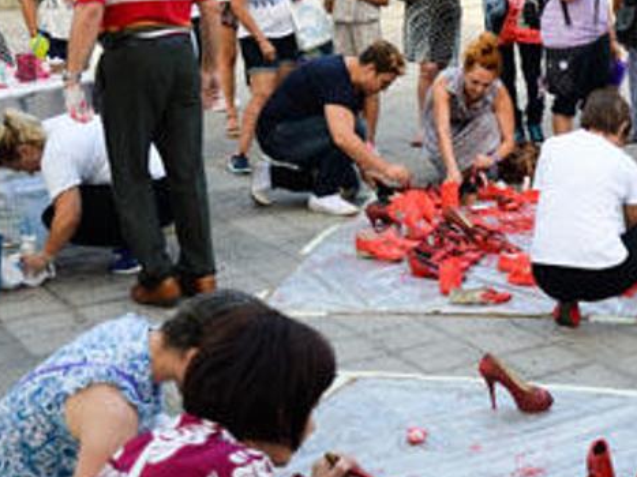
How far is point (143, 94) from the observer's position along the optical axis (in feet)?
17.1

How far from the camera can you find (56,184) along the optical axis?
19.2ft

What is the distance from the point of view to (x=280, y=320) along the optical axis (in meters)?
2.18

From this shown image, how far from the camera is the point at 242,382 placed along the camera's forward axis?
2135 millimetres

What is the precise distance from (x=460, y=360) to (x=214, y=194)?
310cm

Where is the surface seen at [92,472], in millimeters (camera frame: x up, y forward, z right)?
(-456, 2626, -433)

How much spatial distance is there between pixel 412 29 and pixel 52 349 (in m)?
4.00

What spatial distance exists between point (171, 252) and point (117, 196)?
39.8 inches

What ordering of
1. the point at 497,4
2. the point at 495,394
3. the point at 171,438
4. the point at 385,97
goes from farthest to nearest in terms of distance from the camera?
1. the point at 385,97
2. the point at 497,4
3. the point at 495,394
4. the point at 171,438

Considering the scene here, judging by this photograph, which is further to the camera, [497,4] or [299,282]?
[497,4]

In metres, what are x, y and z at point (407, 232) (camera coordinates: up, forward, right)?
(0.03, 6.18, 0.42)

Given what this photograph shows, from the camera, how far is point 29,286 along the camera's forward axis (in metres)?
5.98

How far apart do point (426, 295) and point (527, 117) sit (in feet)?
9.64

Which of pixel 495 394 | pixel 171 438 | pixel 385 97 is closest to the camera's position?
pixel 171 438

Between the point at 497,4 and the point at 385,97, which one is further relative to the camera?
the point at 385,97

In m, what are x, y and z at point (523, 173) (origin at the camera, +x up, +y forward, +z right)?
(0.35, 7.00, 1.11)

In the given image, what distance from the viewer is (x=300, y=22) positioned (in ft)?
27.7

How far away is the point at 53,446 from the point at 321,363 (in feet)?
3.10

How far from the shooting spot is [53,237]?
19.5 feet

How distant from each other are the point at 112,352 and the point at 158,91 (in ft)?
8.66

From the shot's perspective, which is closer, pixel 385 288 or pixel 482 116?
pixel 385 288

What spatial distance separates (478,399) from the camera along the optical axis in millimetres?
4267

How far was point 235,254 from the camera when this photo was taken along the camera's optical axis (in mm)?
6333
